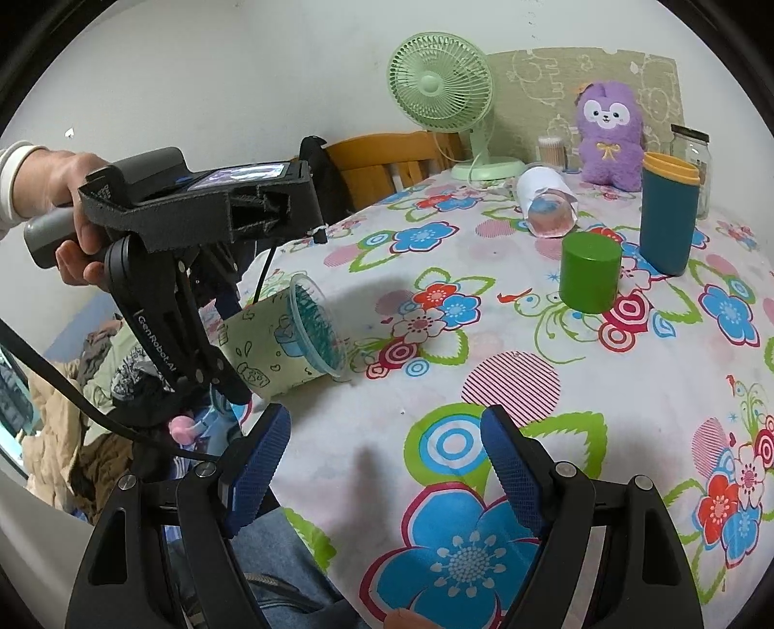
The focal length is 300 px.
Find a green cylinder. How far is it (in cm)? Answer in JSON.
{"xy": [589, 274], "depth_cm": 17.1}
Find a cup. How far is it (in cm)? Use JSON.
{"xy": [283, 341], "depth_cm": 18.0}
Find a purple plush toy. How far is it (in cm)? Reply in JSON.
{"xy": [603, 167], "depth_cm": 35.4}
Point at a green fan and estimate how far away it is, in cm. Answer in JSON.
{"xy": [439, 77], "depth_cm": 37.6}
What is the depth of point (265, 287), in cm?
38.9
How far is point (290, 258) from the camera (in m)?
0.447
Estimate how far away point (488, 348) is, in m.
0.195
